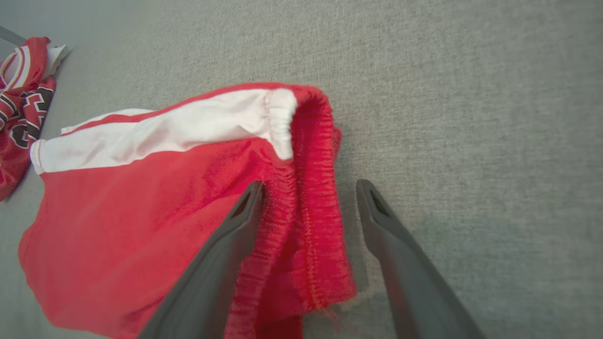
camera-to-point (122, 191) distance: 153 mm
the waistband at pixel (320, 155) depth value: 99 mm
measured depth of point (385, 197): 101 mm
point (404, 243) depth: 71 mm
point (411, 108) camera distance: 105 mm
